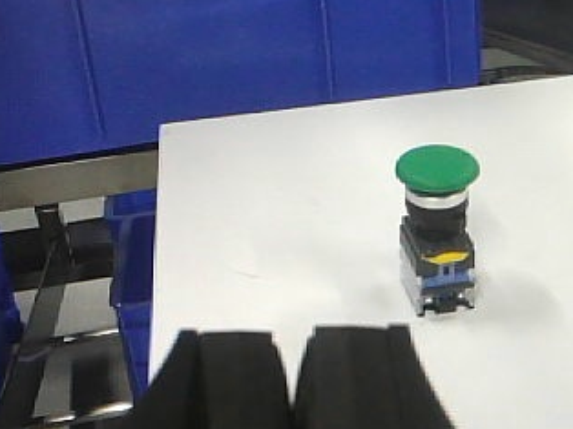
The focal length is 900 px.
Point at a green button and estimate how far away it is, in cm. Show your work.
Pixel: (427, 168)
Edges: (396, 169), (479, 169)
Apparent size = 479 − 396 = 83 px
Physical size ≈ 3.7 cm
Distance = focal length × physical size ÷ apparent size = 900 × 3.7 ÷ 83 = 40.1 cm
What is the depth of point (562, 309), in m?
0.41
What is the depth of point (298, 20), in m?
0.72
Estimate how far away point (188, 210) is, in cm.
52.9
